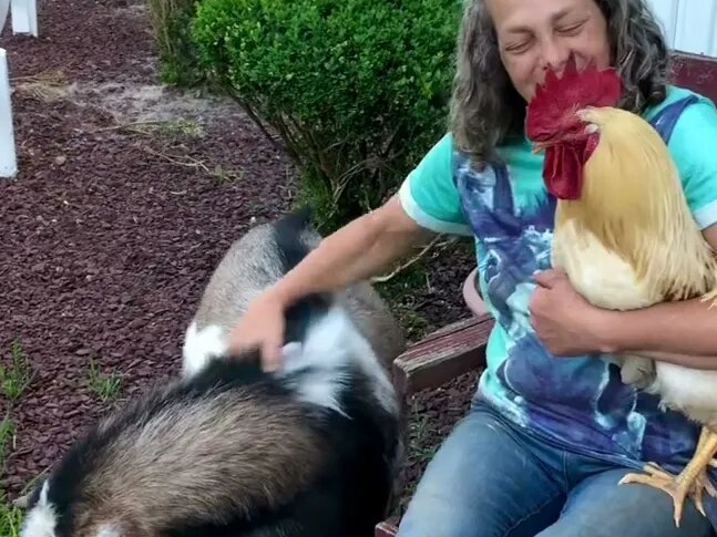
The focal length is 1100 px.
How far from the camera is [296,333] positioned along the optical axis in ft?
8.82

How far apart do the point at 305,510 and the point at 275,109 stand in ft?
7.76

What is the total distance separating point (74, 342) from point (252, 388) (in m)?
2.07

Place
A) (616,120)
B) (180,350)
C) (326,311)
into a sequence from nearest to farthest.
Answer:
(616,120), (326,311), (180,350)

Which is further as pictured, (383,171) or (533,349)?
(383,171)

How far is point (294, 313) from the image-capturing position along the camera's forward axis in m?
2.70

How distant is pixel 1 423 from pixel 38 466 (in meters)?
0.28

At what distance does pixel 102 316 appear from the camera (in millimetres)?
4553

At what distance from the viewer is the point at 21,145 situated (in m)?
6.58

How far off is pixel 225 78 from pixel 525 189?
296 centimetres

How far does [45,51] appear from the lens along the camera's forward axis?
898cm

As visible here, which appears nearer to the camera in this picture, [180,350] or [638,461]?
[638,461]

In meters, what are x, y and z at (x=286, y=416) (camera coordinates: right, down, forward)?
(-0.16, 0.33, 2.44)

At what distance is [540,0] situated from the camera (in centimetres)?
211

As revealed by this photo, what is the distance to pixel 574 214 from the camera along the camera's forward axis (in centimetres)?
203

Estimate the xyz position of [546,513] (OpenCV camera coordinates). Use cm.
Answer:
(38, 50, 221)

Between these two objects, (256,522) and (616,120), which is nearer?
(616,120)

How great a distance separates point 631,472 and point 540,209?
56cm

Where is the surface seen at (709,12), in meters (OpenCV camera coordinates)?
(1.21, -0.88, 3.75)

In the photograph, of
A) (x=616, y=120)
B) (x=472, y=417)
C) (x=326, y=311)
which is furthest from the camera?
(x=326, y=311)

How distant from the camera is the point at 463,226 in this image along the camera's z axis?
2480mm

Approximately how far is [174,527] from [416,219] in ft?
2.76

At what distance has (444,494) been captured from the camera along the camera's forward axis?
2138 millimetres
